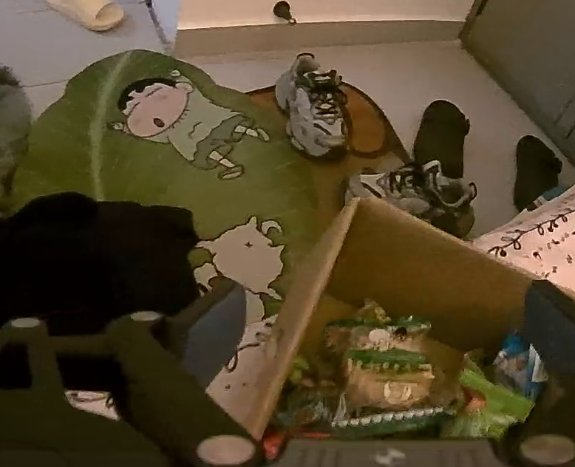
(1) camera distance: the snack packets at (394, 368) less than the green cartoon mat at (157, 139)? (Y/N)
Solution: Y
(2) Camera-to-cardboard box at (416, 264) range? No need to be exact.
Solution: Approximately 30 cm.
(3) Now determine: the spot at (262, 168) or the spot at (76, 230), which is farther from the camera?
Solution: Farther: the spot at (262, 168)
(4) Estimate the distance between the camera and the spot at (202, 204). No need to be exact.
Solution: Close to 95 cm.
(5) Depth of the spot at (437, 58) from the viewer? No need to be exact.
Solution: I'd say 145 cm.
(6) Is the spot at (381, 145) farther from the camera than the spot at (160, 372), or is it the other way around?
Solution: The spot at (381, 145) is farther.
